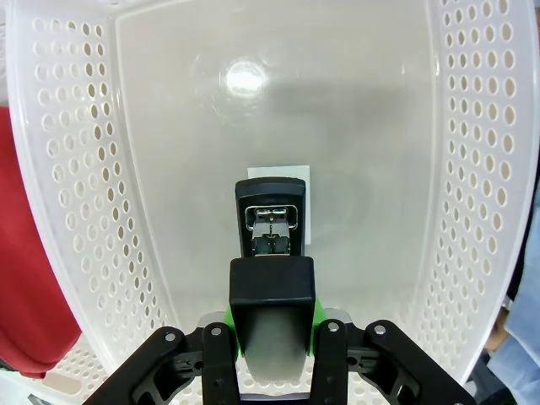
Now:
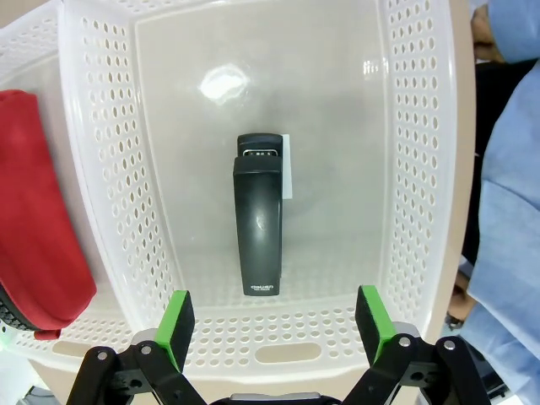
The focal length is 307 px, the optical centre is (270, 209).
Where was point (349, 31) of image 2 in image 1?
[392, 31]
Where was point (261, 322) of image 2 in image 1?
hidden
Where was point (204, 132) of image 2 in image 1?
[201, 158]
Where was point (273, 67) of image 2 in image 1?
[292, 74]
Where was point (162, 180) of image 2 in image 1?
[151, 213]
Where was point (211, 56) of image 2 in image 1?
[209, 58]
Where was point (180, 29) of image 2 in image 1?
[171, 23]
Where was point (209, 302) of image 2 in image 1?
hidden
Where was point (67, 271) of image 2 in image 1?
[50, 308]
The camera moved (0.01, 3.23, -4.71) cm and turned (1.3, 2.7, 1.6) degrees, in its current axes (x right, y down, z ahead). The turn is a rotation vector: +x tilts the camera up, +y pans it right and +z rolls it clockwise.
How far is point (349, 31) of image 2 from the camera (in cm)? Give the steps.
Match in image 1: (392, 31)
Lens distortion: too large to triangulate
Depth by eye ≈ 19.1 cm
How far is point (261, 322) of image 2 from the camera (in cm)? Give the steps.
Match in image 1: hidden, so can't triangulate
Depth by eye ≈ 26.1 cm
